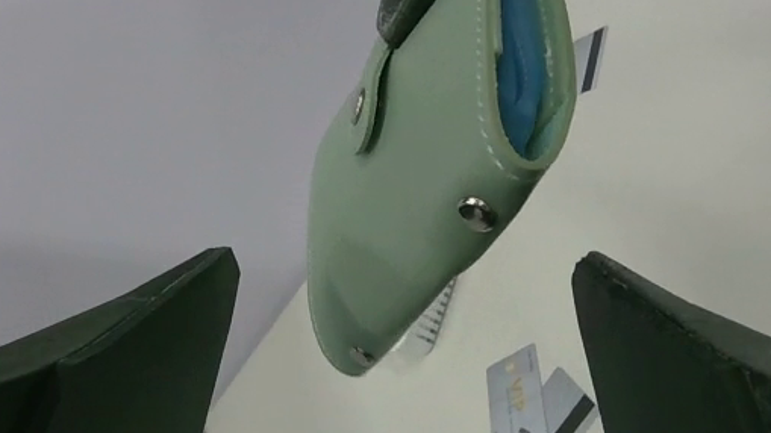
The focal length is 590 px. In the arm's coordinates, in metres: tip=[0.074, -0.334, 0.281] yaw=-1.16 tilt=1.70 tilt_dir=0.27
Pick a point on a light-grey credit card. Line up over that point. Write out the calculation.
Light-grey credit card: at (518, 423)
Spot straight below the gripper: (400, 264)
Offset right in the image ~ -0.177 m (measured in the arm's xy plane; from this camera angle, the point appears right of the landing spot)
Offset up in the image ~ 0.133 m (measured in the arm's xy plane; from this camera angle, the point appears below the landing spot)
Image right, in the arm's axes = (cos(yaw), sin(yaw)) = (cos(-1.16), sin(-1.16)) = (0.399, -0.917)
Image up, in the arm's axes = (-sin(yaw), cos(yaw)) = (0.917, 0.399)
Move = offset right * image right + offset up * image up = -0.177 * (0.399, -0.917) + 0.133 * (0.917, 0.399) = (0.051, 0.215) m
New position = tip + move = (0.074, -0.334) + (0.051, 0.215) = (0.125, -0.119) m
Distance to move = sqrt(0.051**2 + 0.215**2) = 0.221 m
Already lined up (within 0.02 m)? 0.221 >= 0.02, so no
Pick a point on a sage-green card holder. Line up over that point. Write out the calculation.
Sage-green card holder: at (421, 176)
Spot straight below the gripper: (400, 264)
Offset right in the image ~ 0.031 m
Offset up in the image ~ -0.011 m (measured in the arm's xy plane; from this camera angle, the point appears above the landing spot)
Image right, in the arm's axes = (cos(yaw), sin(yaw)) = (cos(-1.16), sin(-1.16)) = (0.399, -0.917)
Image up, in the arm's axes = (-sin(yaw), cos(yaw)) = (0.917, 0.399)
Move = offset right * image right + offset up * image up = 0.031 * (0.399, -0.917) + (-0.011) * (0.917, 0.399) = (0.002, -0.033) m
New position = tip + move = (0.074, -0.334) + (0.002, -0.033) = (0.076, -0.367) m
Distance to move = sqrt(0.002**2 + (-0.033)**2) = 0.033 m
Already lined up (within 0.02 m)? 0.033 >= 0.02, so no
